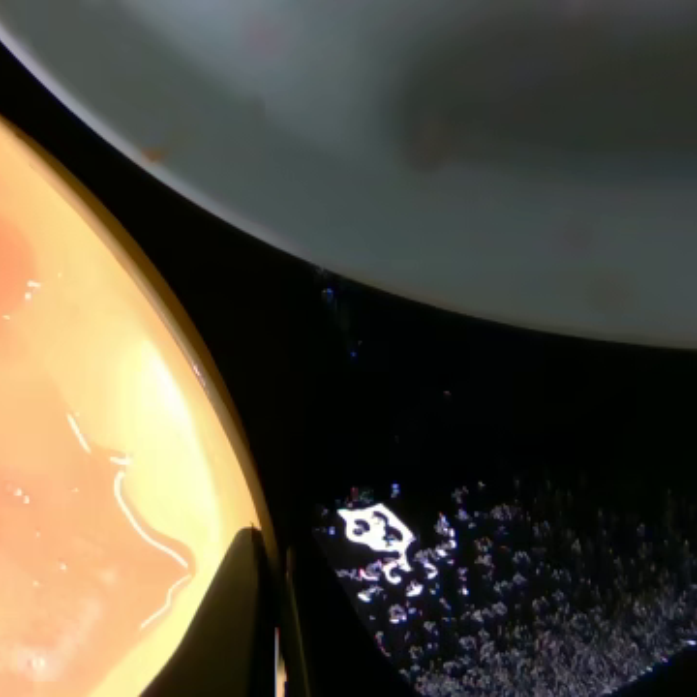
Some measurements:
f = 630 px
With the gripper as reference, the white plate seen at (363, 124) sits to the right.
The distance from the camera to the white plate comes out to 80 millimetres.
